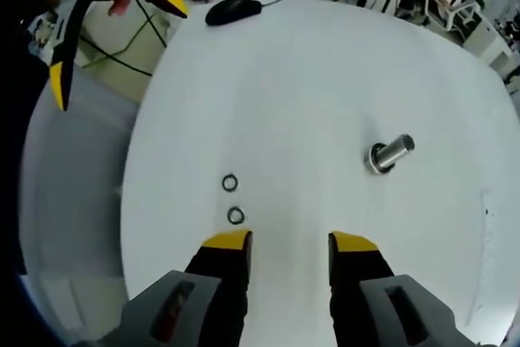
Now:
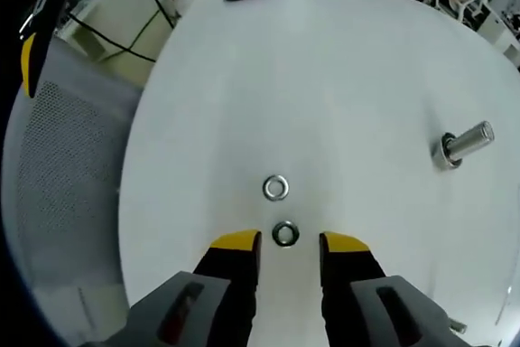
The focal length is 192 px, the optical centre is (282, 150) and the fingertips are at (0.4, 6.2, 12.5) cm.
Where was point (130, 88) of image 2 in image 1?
[128, 103]
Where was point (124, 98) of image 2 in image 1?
[123, 111]
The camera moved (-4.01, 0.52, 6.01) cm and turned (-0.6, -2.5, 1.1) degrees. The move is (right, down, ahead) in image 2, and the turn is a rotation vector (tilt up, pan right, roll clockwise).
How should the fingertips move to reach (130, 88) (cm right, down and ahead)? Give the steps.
Same point in image 1: (128, 103)
Lens distortion: too large to triangulate
Depth by eye ~ 17.0 cm
Right of the camera ~ -18.5 cm
Down from the camera ~ -7.7 cm
From the fingertips = (right, down, depth) - fingertips = (-18.5, -7.7, 17.0) - (0.4, 6.2, 12.5) = (-18.9, -13.9, 4.5) cm
Between the fingers? no
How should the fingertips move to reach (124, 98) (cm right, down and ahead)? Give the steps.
Same point in image 1: (123, 111)
Lens distortion: too large to triangulate
Depth by eye ~ 16.3 cm
Right of the camera ~ -18.7 cm
Down from the camera ~ -6.3 cm
From the fingertips = (right, down, depth) - fingertips = (-18.7, -6.3, 16.3) - (0.4, 6.2, 12.5) = (-19.1, -12.5, 3.8) cm
Between the fingers? no
